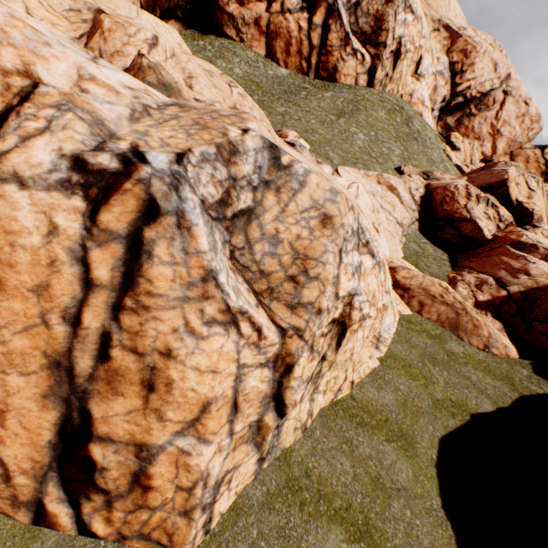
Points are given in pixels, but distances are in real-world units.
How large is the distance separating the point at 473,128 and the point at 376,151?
4511cm

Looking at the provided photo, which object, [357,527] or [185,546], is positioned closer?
[185,546]

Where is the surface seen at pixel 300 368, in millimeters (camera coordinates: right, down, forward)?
(669, 2348, 6801)

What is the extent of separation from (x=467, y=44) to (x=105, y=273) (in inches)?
2739

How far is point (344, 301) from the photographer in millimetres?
7453

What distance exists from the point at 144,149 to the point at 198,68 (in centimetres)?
1696

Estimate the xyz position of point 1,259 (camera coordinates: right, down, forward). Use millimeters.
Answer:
(-4844, -251, 4867)

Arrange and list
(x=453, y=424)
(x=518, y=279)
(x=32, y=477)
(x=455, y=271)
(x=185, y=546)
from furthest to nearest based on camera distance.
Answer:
(x=455, y=271)
(x=518, y=279)
(x=453, y=424)
(x=185, y=546)
(x=32, y=477)

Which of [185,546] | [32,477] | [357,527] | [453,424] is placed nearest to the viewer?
[32,477]

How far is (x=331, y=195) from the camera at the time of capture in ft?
23.6

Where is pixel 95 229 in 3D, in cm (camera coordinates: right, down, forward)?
(-337, -85, 518)

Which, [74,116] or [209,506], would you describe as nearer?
[74,116]

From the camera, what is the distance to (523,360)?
13.2 meters

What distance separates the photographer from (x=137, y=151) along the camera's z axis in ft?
18.1

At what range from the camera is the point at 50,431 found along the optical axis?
5504mm

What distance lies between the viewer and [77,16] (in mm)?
17438

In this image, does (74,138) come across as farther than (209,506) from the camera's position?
No

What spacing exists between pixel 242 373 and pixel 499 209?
24.9 metres

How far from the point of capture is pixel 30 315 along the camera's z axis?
507 centimetres

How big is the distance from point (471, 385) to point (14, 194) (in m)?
15.7

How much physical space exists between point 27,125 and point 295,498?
1045 cm

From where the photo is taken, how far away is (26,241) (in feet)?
16.2

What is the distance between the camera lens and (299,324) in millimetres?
6551
